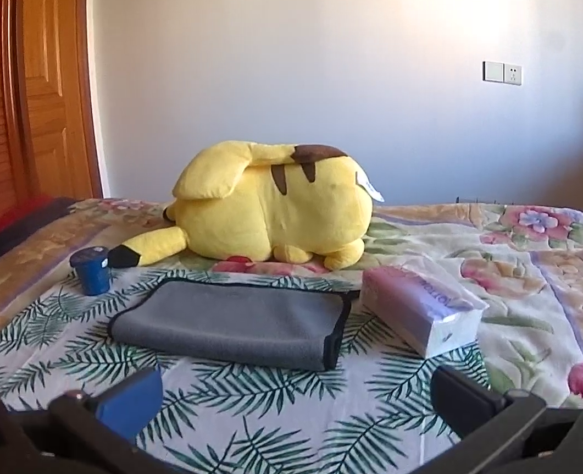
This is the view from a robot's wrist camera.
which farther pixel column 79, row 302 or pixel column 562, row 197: Pixel column 562, row 197.
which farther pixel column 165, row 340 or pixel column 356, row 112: Pixel column 356, row 112.
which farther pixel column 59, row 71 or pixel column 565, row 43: Pixel column 59, row 71.
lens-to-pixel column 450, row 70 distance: 1.4 m.
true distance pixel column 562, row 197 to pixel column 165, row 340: 1.7 m.
